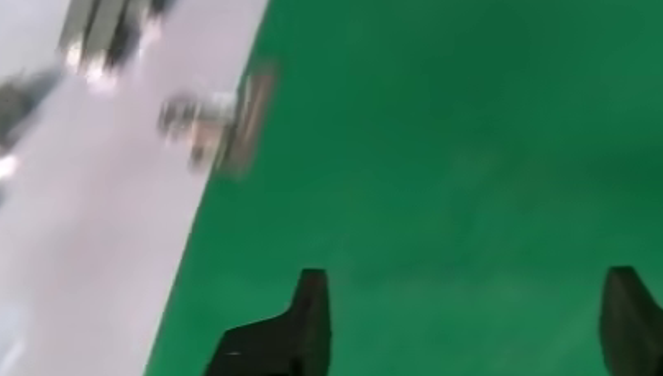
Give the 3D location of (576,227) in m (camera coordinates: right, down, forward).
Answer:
(0.108, 0.017, 0.305)

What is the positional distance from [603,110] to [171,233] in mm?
330

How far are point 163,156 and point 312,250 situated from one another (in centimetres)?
28.1

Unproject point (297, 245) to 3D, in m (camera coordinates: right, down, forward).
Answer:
(-0.016, 0.029, 0.354)

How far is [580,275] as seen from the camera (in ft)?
0.953

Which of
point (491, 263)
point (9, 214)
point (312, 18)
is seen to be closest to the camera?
point (491, 263)

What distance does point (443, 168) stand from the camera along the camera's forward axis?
35.0 cm

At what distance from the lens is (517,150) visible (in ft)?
1.120

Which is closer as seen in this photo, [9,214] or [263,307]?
[263,307]

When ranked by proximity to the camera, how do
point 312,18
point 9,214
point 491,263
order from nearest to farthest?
1. point 491,263
2. point 312,18
3. point 9,214

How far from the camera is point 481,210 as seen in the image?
0.328 metres

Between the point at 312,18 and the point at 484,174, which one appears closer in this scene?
the point at 484,174

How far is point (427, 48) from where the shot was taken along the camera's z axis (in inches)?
15.88

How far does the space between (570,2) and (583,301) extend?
181 mm

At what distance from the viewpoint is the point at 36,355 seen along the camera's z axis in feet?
1.747

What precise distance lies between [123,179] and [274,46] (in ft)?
0.699

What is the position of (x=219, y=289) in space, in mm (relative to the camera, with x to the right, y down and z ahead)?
(-54, 50, 354)

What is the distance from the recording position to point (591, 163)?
12.66 inches

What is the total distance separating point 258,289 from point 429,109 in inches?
5.05

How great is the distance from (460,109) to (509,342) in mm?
134

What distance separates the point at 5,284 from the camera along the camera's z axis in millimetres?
582

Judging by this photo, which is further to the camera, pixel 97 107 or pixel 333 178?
pixel 97 107

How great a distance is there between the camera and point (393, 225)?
0.340 meters
